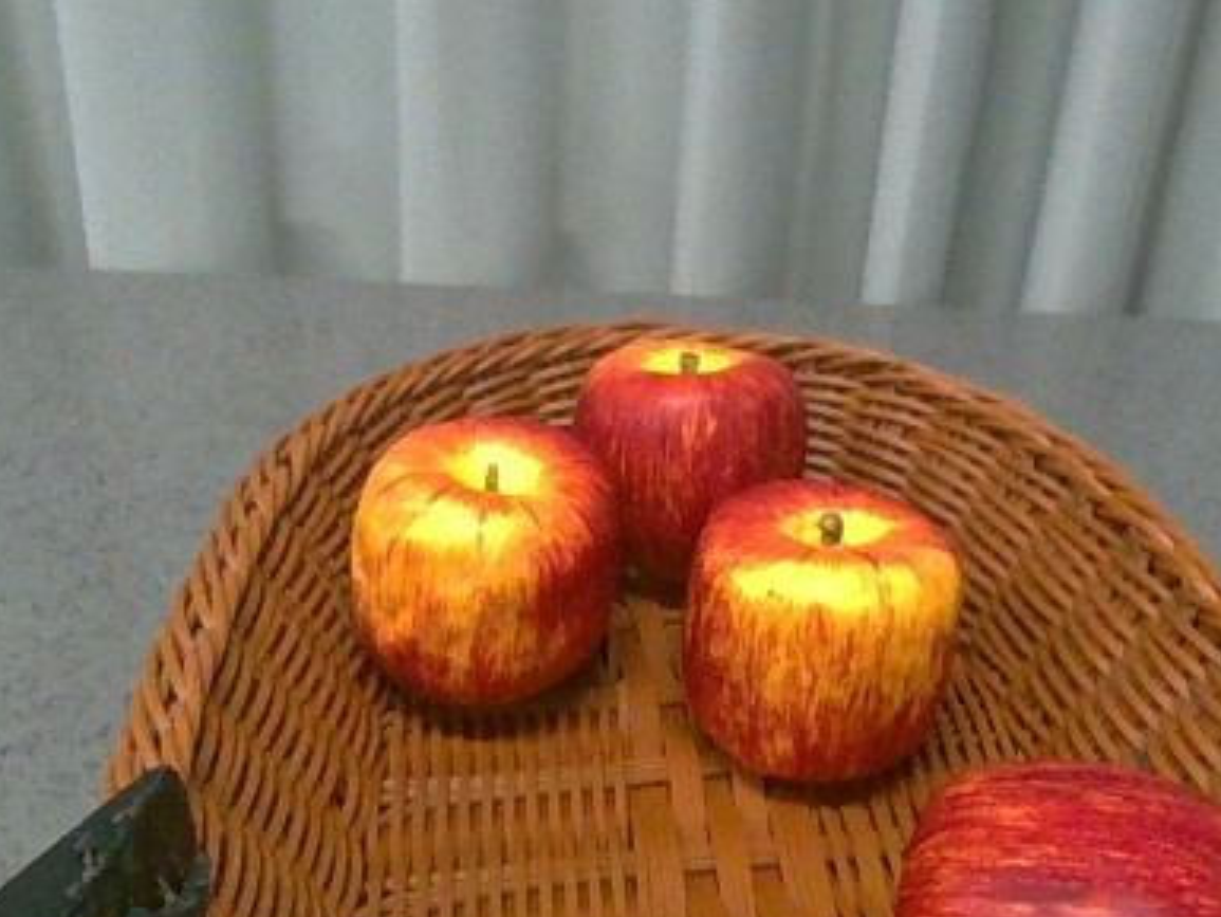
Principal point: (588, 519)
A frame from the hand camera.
Q1. Locate the red-and-yellow apple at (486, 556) in 3D relative to the camera. Output x, y, z in cm, where the axes are x right, y down, z forward.
A1. -2.4, 0.8, 29.3

